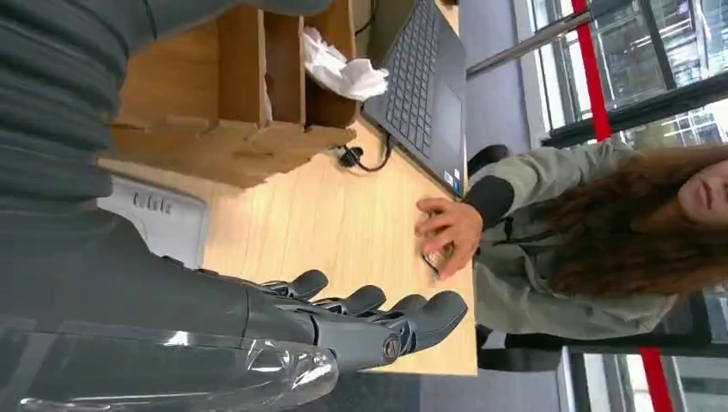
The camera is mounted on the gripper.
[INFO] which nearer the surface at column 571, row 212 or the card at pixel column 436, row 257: The card at pixel column 436, row 257.
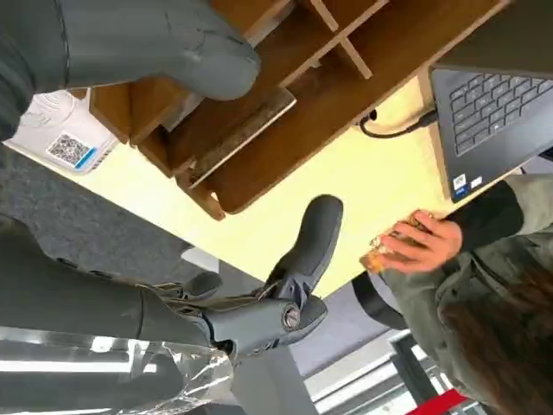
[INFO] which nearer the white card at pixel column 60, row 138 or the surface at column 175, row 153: The surface at column 175, row 153.
